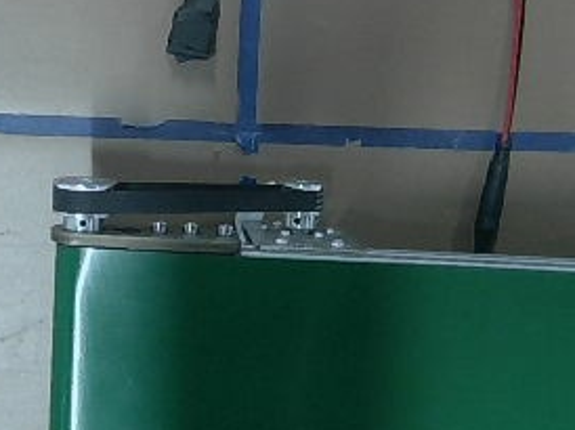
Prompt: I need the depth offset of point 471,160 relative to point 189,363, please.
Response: About 8.5 cm further away.

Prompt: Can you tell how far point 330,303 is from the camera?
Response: Around 42.2 cm.

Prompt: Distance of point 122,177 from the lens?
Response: Roughly 47.9 cm.

